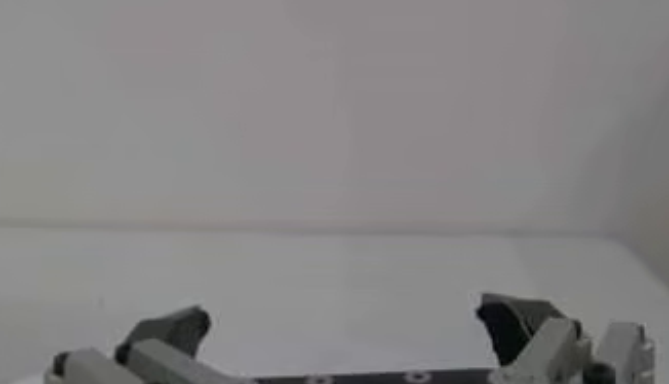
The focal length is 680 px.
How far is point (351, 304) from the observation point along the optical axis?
486mm

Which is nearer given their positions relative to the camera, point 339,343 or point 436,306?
point 339,343

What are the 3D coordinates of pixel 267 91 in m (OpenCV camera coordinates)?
(-0.059, -0.088, 0.586)

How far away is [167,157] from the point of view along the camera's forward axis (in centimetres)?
60.8

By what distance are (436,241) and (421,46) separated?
173mm

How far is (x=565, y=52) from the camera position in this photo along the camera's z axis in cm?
57.0

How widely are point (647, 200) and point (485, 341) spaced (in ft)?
0.875

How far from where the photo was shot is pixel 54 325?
0.449 m

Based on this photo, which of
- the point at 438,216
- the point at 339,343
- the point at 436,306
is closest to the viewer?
the point at 339,343

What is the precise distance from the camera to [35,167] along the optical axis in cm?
61.3

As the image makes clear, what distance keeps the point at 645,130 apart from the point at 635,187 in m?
0.053

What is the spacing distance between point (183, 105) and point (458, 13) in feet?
0.819

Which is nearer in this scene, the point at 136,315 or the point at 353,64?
the point at 136,315

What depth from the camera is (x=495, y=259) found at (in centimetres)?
57.0

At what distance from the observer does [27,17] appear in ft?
1.860

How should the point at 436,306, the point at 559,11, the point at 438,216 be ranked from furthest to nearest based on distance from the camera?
1. the point at 438,216
2. the point at 559,11
3. the point at 436,306

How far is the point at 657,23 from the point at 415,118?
0.698ft

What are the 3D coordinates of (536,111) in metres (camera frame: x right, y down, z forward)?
(0.174, -0.070, 0.588)

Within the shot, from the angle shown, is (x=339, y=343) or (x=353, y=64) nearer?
(x=339, y=343)

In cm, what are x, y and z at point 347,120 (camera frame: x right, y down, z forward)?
(1.1, -6.3, 59.3)

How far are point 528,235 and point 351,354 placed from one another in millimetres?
270

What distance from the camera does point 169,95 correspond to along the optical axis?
23.18 inches

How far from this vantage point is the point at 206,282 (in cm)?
52.3
